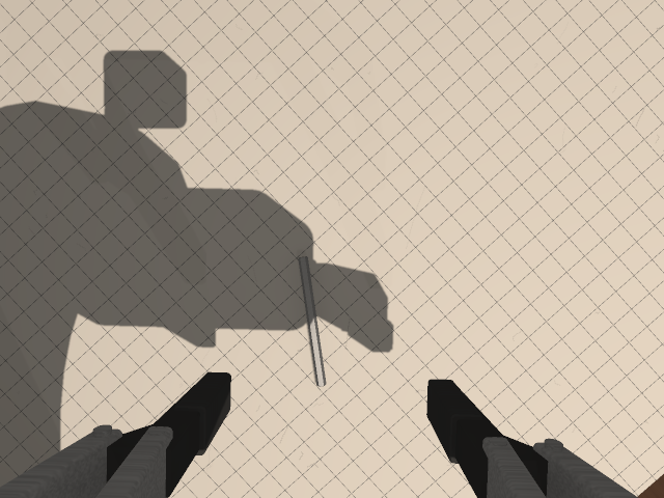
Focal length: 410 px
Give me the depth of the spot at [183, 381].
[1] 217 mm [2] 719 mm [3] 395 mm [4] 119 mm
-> 1
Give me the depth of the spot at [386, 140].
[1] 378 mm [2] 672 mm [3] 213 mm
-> 3
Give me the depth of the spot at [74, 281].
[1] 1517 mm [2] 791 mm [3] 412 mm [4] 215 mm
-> 4
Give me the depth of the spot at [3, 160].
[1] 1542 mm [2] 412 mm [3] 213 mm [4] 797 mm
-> 3
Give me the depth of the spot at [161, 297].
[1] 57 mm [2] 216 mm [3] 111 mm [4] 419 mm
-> 2
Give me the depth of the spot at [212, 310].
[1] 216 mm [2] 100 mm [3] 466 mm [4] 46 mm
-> 1
